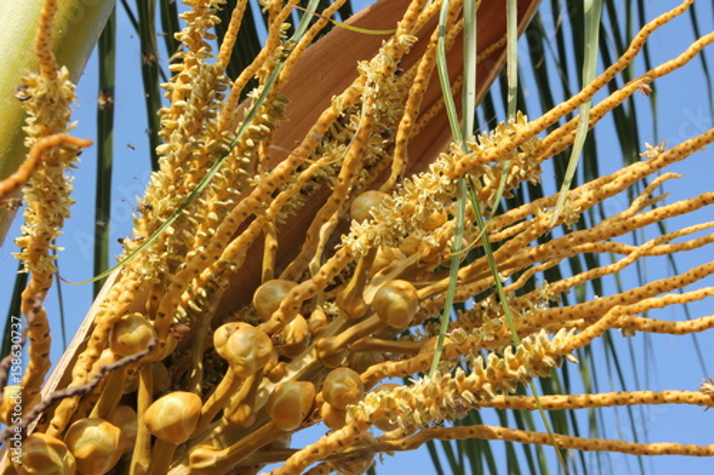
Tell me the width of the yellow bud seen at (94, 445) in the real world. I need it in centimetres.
2.9 cm.
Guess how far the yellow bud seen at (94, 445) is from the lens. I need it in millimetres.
774 mm.
